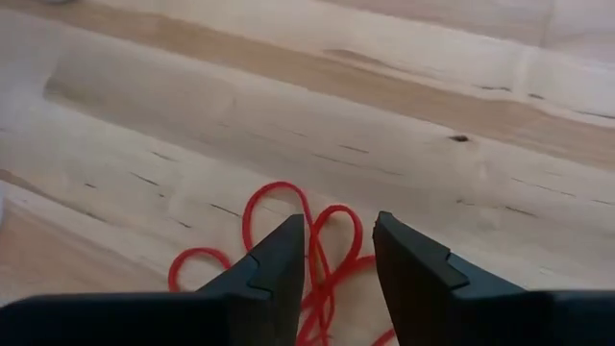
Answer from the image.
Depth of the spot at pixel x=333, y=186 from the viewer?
roughly 13.4 cm
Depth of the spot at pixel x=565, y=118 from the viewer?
roughly 12.3 cm
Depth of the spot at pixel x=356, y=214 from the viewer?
roughly 13.1 cm
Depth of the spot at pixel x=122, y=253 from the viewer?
roughly 14.5 cm
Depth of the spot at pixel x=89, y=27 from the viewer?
roughly 16.8 cm
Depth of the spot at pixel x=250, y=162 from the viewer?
roughly 14.2 cm
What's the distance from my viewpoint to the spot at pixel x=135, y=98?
roughly 15.6 cm
